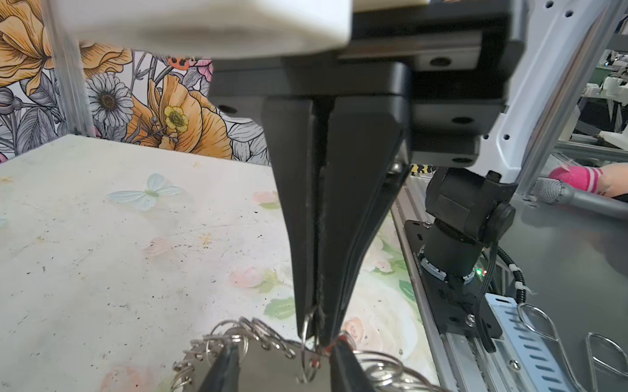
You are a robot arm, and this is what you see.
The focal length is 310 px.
Query: Which is farther out, the surface at [454, 338] or the surface at [177, 101]?
Result: surface at [177, 101]
Query: Estimate the true distance between the surface at [305, 286] and the surface at [93, 90]. Give it in cm. Digits only.
Result: 80.9
Query: How far is the surface at [93, 90] from where the picture was taken? Give it in cm. Digits only.
Result: 67.0
Query: In terms of distance to the camera, which is greater: the surface at [195, 195] or the surface at [59, 276]?
Result: surface at [195, 195]
Query: Which has the lower depth value, the surface at [379, 326] or the surface at [305, 286]?
Result: surface at [305, 286]
Query: How far does the surface at [195, 195] sit from the surface at [59, 276]? Give it in cm. Digits only.
Result: 22.3
